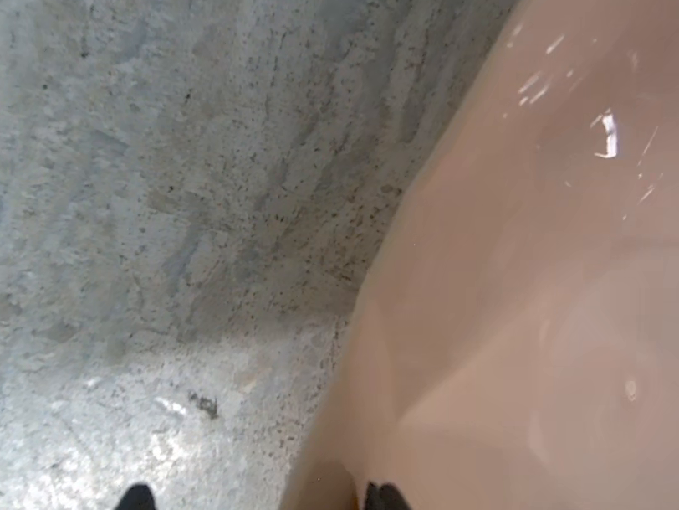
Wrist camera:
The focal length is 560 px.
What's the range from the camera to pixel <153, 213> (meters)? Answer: approximately 0.128 m
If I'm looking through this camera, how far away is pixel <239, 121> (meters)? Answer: approximately 0.131 m
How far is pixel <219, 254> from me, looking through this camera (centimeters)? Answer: approximately 13.6 cm
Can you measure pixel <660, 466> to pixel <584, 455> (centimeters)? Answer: approximately 2.5 cm
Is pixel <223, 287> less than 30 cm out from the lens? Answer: yes
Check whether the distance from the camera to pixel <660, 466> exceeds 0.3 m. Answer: no
